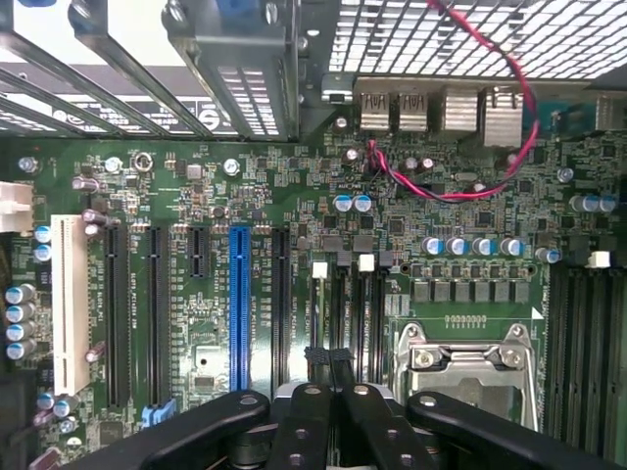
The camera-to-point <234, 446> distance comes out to 4 inches.
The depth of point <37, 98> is 5 inches.
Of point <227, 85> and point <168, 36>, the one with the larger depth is point <227, 85>.
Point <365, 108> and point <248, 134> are 2 inches apart.
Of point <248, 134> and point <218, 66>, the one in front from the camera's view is point <218, 66>.
